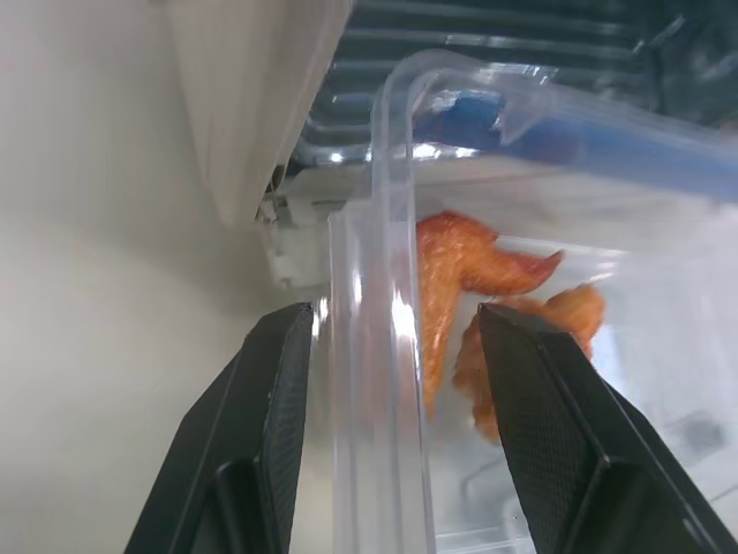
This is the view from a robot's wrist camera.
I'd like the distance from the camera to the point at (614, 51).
about 20.2 cm

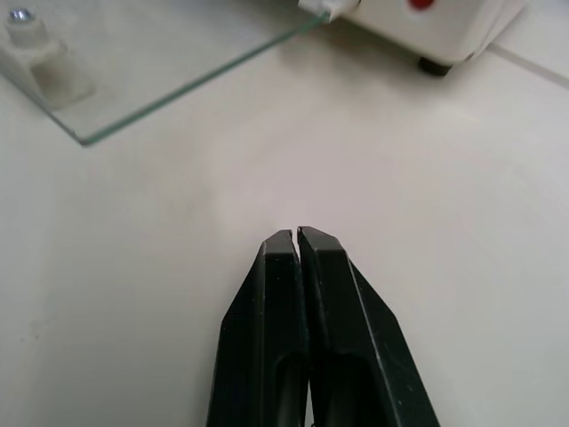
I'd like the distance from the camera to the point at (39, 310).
about 10.7 cm

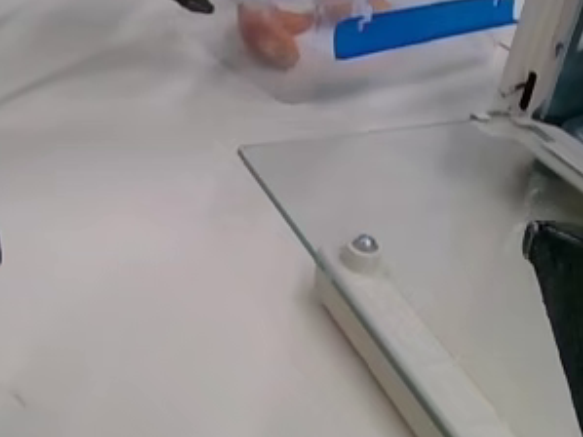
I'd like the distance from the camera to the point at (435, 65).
about 48.8 cm

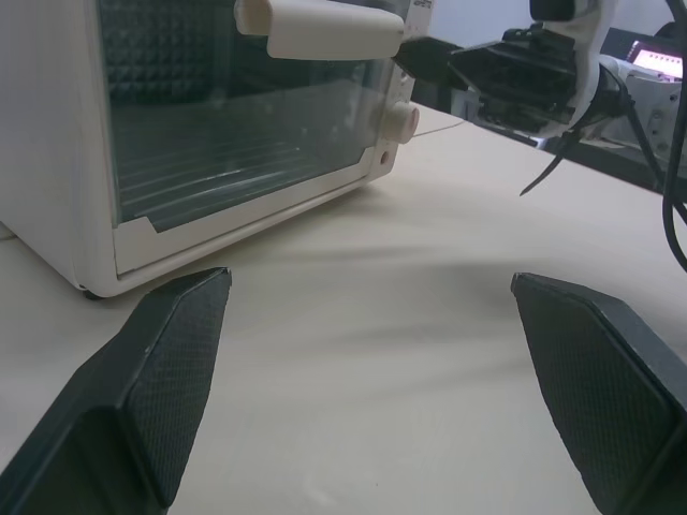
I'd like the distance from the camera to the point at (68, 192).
about 18.3 cm

